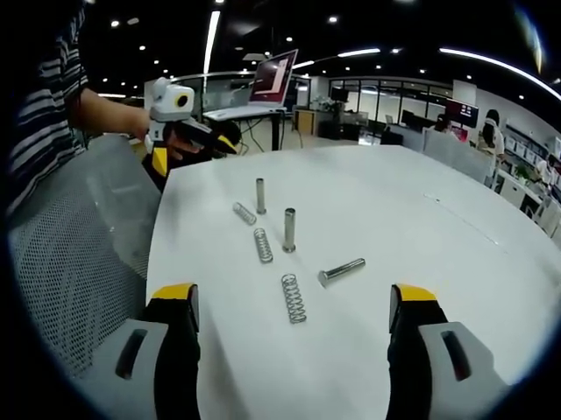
measured depth of the spot at pixel (377, 75) (inches) = 163.8
spatial distance the spot at pixel (377, 290) to the spot at pixel (343, 112) (inches) = 213.6
the spot at pixel (190, 82) observed depth (inches) = 162.4
the spot at pixel (277, 362) or the spot at pixel (414, 245) in front = spot at pixel (277, 362)
measured depth of the spot at pixel (420, 164) (inches) = 26.5
farther one between the spot at pixel (343, 112) and the spot at pixel (377, 290) = spot at pixel (343, 112)
